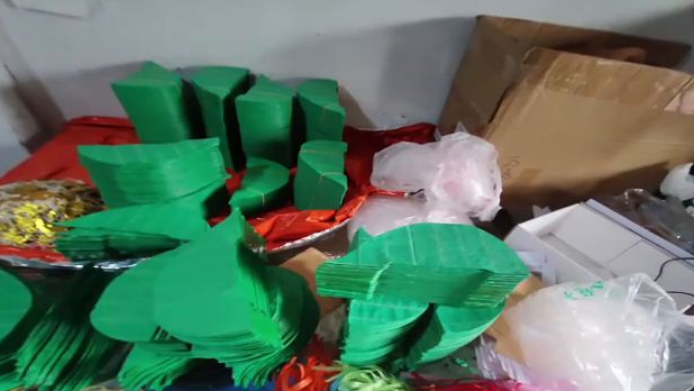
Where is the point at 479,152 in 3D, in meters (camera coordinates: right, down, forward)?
(0.258, -0.105, 0.737)

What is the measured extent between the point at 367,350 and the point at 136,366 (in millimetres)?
313

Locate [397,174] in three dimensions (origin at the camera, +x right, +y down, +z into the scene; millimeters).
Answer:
(102, -50, 757)

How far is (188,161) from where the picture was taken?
71.8cm

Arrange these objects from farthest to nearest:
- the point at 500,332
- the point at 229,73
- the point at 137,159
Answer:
the point at 229,73
the point at 137,159
the point at 500,332

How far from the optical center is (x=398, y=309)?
0.417 meters

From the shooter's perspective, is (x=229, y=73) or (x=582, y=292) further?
(x=229, y=73)

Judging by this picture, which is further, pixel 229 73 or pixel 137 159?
pixel 229 73

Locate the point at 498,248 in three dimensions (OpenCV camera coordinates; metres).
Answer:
(0.184, 0.081, 0.415)

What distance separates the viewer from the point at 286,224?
74.4 cm

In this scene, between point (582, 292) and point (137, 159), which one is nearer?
point (582, 292)

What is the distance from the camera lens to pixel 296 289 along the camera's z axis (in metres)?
0.519

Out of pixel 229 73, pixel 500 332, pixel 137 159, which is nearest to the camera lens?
pixel 500 332

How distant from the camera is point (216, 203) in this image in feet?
2.749

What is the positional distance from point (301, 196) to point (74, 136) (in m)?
0.677

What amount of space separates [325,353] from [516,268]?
1.177ft

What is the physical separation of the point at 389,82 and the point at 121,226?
79.2 cm

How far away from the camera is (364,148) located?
1.121 m

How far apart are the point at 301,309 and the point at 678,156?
1001 mm

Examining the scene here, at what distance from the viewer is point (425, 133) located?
1.170 metres

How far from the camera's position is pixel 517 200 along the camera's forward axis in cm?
97.1

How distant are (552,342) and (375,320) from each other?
11.12 inches

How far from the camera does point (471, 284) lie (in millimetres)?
386
